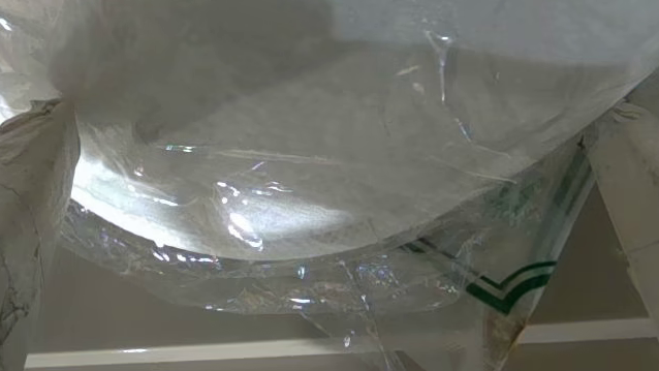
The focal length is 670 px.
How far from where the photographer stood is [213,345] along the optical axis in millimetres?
207

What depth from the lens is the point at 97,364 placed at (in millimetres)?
225

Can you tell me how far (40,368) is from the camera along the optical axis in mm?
232

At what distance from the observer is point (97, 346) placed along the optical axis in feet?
0.718

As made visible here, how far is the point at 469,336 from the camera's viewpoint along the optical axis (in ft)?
0.560

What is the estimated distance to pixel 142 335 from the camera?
8.47 inches

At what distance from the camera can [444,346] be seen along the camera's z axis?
0.175m

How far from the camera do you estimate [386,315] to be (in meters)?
0.177
